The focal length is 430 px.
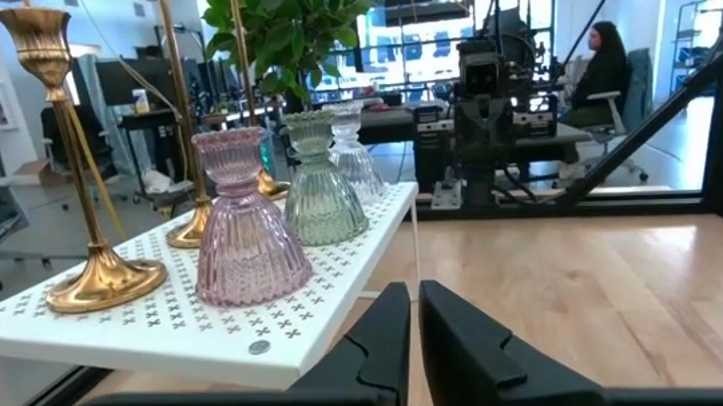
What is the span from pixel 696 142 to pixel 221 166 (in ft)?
2.667

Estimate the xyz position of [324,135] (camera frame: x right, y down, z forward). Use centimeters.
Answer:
(-2.7, -4.9, 31.6)

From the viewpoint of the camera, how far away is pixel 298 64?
0.576 m

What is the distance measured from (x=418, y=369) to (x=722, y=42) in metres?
0.634

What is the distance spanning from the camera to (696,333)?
0.381m

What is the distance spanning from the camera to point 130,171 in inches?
208.54

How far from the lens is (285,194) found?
45.2 cm

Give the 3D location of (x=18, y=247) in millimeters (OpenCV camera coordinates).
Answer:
(-2818, 368, 3543)

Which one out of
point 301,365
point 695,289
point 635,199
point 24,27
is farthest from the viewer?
point 635,199

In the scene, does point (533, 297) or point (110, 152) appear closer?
point (533, 297)

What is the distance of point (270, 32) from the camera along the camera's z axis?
1.806ft

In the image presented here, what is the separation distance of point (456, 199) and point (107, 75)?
4.490 metres

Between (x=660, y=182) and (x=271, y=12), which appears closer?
(x=271, y=12)

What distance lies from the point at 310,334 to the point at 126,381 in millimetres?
305

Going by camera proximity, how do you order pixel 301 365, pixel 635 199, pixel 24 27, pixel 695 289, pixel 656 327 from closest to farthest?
pixel 301 365 → pixel 24 27 → pixel 656 327 → pixel 695 289 → pixel 635 199

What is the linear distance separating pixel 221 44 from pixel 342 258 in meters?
0.445

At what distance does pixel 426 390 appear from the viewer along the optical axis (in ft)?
1.140

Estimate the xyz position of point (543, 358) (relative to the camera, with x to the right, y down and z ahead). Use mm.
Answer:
(28, 24, 64)

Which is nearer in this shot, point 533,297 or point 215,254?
point 215,254

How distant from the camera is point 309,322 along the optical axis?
8.24 inches

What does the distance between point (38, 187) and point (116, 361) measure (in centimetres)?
634.1

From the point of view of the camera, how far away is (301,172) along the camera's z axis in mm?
320

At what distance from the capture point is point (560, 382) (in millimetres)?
56
